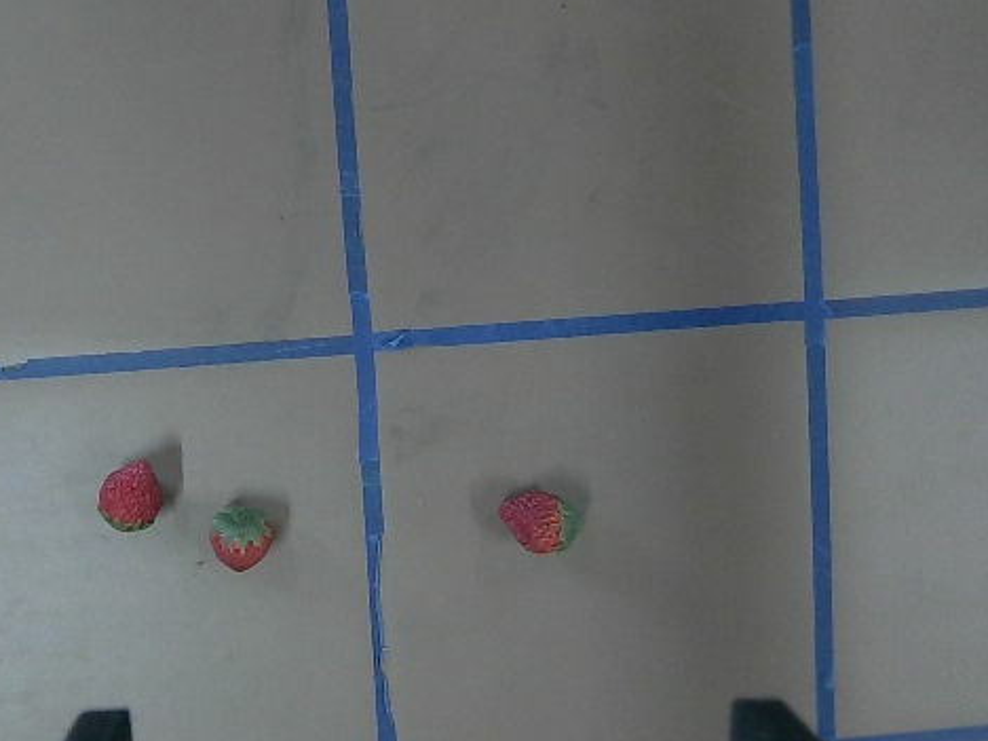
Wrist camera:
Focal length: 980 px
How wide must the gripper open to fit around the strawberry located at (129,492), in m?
about 0.032 meters
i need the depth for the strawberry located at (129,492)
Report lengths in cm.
about 48.3 centimeters
